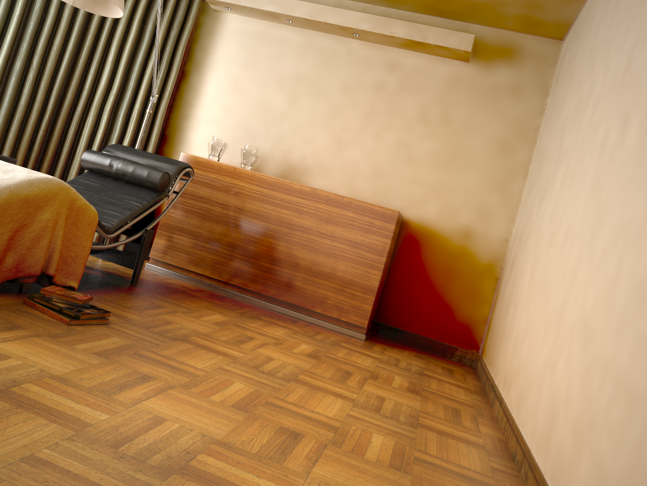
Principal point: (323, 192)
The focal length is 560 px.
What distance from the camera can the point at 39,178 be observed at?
2.37 m

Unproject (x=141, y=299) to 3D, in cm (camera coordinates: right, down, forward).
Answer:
(-97, 57, 297)

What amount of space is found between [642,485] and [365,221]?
2.82 metres

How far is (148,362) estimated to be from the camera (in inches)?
77.1

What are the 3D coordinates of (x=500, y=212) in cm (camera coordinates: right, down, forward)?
(129, 15, 408)

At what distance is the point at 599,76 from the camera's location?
8.08ft

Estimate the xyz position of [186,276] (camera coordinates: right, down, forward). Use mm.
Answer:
(-989, 608, 4035)

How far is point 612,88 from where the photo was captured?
7.09 feet

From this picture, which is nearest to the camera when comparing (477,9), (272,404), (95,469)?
(95,469)

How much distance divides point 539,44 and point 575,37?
2.07 feet

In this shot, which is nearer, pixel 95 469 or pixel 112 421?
pixel 95 469

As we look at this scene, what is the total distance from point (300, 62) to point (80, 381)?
337cm

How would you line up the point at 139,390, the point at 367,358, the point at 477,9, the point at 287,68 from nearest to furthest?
the point at 139,390
the point at 367,358
the point at 477,9
the point at 287,68

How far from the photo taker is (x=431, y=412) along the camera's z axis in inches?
94.5

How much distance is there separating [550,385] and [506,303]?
1567 millimetres

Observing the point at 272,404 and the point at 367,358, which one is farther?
the point at 367,358

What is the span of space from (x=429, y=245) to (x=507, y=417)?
183cm

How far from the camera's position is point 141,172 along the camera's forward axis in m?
3.35

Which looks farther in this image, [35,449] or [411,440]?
[411,440]

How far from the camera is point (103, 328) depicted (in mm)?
2216

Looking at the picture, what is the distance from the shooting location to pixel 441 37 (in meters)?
4.09

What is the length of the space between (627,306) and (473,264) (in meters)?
2.73

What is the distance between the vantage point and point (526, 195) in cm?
385
